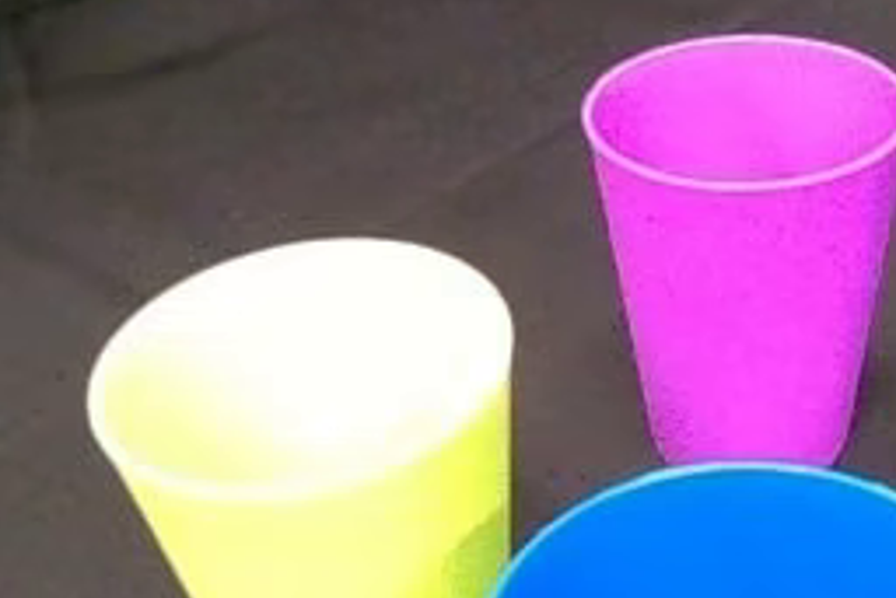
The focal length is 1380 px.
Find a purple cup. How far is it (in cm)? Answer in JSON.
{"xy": [754, 145], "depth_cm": 30.2}
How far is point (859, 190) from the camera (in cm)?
24.7
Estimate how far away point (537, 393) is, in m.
0.329
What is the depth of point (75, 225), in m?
0.404
